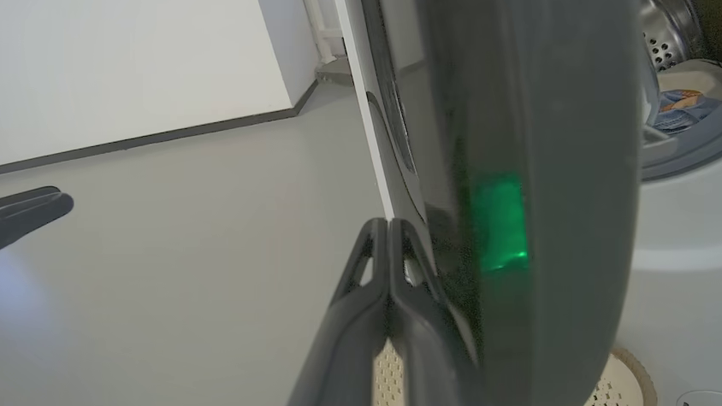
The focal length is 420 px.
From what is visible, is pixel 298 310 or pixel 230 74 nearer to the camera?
pixel 298 310

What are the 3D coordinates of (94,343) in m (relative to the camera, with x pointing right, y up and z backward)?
(-0.464, -0.243, -0.758)

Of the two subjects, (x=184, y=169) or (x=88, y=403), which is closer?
(x=88, y=403)

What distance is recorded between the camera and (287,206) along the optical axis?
1011mm

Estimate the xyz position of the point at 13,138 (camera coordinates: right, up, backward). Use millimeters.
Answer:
(-1376, 255, -1639)

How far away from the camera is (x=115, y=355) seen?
2.382ft

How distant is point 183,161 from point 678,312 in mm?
1398

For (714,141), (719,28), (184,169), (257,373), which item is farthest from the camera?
(184,169)

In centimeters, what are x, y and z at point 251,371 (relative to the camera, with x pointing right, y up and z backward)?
(-16.0, -24.4, -63.8)

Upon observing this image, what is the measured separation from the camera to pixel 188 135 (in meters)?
1.61

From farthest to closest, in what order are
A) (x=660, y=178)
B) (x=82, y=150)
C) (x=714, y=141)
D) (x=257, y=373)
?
(x=82, y=150) → (x=257, y=373) → (x=660, y=178) → (x=714, y=141)

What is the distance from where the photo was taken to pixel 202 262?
89.4 cm

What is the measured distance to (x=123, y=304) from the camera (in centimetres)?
83.4

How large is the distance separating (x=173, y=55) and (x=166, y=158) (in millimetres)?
366

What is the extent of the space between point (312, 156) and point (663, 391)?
0.99 meters

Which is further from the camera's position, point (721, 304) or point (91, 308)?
point (91, 308)

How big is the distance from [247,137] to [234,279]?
0.78m

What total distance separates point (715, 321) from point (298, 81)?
4.697 ft

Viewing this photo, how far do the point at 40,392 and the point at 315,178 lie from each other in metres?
0.68

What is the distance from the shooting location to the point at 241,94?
4.961ft

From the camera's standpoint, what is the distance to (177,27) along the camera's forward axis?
1.40 metres

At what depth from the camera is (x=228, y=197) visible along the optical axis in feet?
3.67

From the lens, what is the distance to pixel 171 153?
4.919ft
